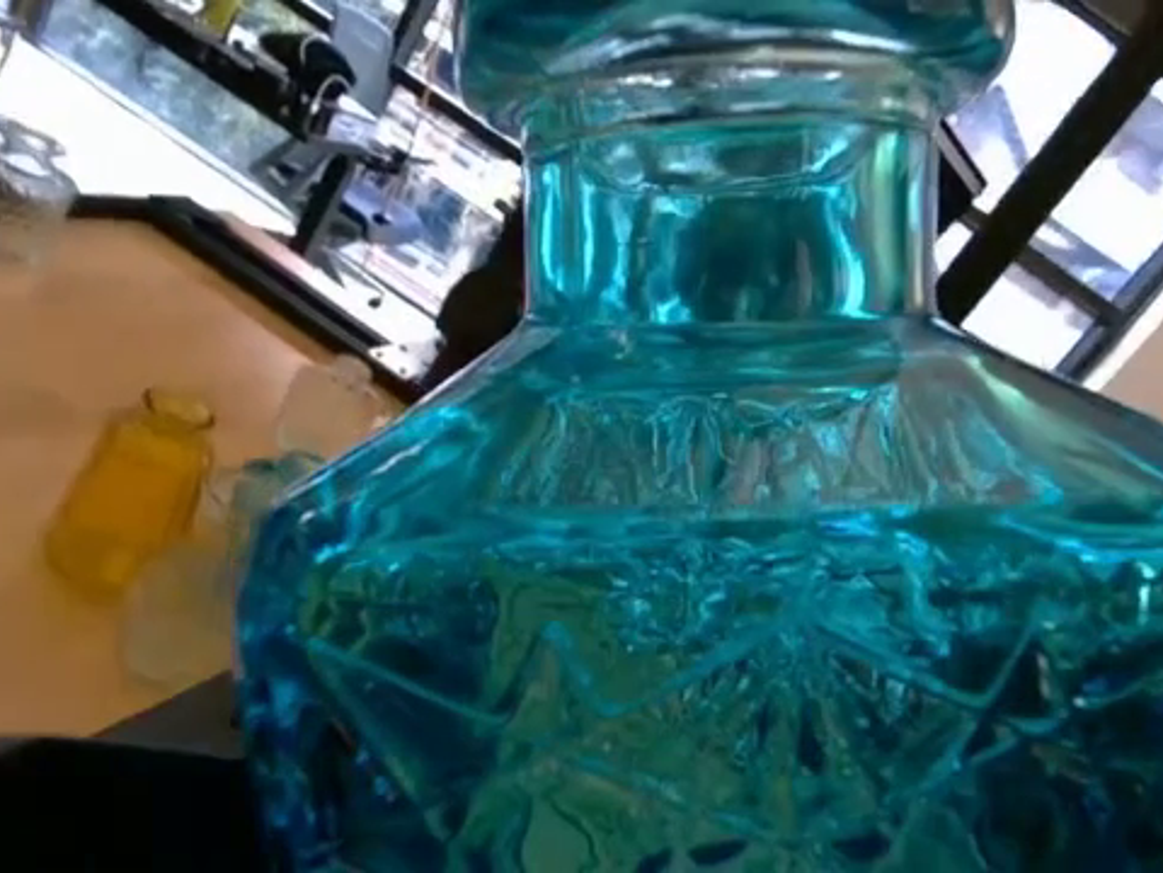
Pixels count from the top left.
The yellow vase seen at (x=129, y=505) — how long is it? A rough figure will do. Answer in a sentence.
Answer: Based on the photo, the length of the yellow vase seen at (x=129, y=505) is estimated at 0.12 metres.
